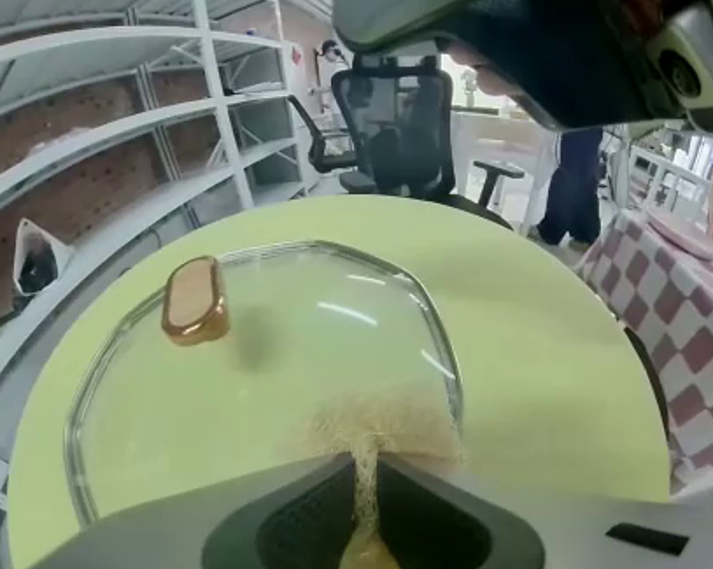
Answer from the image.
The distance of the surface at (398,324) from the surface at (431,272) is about 0.080 meters.
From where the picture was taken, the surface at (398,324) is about 0.198 meters away.
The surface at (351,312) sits 0.214 meters from the camera.
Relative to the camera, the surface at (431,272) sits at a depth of 0.253 meters.
